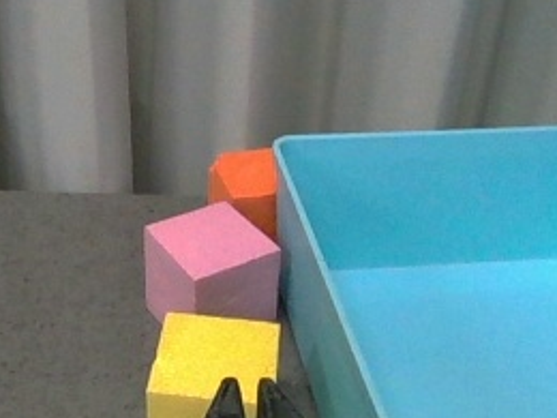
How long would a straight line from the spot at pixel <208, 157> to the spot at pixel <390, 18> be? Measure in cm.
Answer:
17.7
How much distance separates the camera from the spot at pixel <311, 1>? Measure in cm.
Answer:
65.7
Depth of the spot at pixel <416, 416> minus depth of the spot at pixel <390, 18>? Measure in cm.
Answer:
-16.5
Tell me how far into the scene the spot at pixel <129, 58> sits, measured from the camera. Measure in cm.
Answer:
63.8
